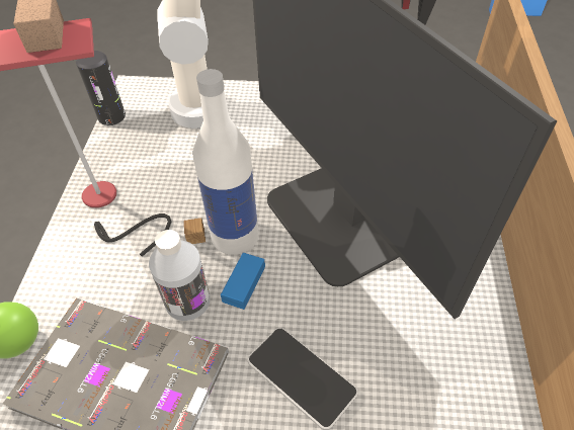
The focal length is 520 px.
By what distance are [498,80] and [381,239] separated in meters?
0.41

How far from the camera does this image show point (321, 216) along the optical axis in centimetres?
84.2

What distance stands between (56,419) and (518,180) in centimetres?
59.1

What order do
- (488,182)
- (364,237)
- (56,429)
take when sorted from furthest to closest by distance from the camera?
(364,237)
(56,429)
(488,182)

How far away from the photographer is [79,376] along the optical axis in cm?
67.0

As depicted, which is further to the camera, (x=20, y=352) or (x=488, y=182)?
(x=20, y=352)

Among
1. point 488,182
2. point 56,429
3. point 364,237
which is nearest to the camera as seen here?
point 488,182

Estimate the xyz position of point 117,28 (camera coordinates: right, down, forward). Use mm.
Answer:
(-826, -910, 2575)

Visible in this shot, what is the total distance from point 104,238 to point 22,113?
1.63m

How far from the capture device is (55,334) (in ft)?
2.33

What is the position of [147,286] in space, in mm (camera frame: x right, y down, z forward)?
(-208, 107, 775)

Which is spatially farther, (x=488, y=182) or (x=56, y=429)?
(x=56, y=429)

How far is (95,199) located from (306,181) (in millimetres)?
355

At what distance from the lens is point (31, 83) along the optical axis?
7.564 ft

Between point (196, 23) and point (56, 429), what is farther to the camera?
point (196, 23)

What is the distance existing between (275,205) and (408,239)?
265 millimetres

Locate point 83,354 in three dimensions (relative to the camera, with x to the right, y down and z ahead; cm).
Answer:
(-26.9, 18.5, 69.0)

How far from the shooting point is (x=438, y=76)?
49.0 cm

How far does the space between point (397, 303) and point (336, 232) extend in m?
0.15

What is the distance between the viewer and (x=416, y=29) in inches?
19.37

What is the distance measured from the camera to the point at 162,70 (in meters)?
2.35

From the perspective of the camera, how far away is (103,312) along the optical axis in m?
0.73

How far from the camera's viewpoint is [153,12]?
266.7 cm
